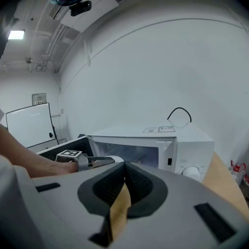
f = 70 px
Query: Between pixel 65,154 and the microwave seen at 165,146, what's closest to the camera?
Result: The microwave seen at 165,146 is closest.
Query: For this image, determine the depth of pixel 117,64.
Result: Approximately 72.5 centimetres.
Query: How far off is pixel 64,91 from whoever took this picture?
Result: Around 158.6 centimetres.
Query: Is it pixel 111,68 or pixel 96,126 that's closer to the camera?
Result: It's pixel 111,68.
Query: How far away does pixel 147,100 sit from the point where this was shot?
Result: Estimated at 66.7 centimetres.
